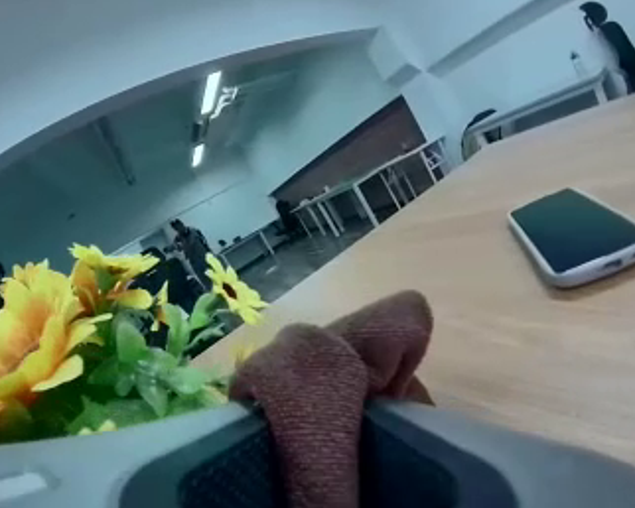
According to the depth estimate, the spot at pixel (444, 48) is 2.49 m from the camera.
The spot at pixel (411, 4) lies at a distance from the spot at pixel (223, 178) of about 4.61 m.
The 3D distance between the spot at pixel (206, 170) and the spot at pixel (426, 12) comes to 4.86 m.
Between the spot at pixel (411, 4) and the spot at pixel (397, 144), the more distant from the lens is the spot at pixel (397, 144).
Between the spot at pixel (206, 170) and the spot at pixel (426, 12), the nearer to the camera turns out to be the spot at pixel (426, 12).
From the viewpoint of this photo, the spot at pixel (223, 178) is 5.88 m away.
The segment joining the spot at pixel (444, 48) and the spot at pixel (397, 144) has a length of 1.40 m.
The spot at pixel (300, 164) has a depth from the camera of 5.58 m.
